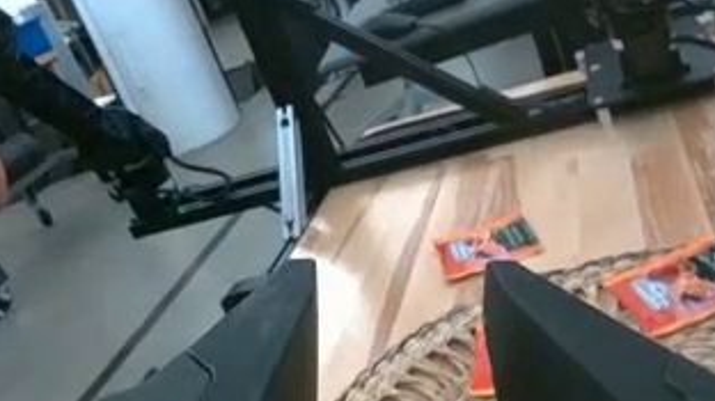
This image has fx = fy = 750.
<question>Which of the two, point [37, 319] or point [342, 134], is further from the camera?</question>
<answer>point [37, 319]</answer>
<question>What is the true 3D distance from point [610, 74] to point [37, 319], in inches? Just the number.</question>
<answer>115.5</answer>
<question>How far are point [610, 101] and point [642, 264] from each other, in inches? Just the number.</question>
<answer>10.8</answer>
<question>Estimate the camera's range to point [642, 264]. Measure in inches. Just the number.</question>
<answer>18.7</answer>
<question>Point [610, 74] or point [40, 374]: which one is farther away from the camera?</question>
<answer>point [40, 374]</answer>
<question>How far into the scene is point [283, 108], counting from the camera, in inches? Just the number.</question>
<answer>31.4</answer>
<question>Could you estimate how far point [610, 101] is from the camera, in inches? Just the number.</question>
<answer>27.9</answer>
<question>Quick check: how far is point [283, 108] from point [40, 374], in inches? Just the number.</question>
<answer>87.3</answer>
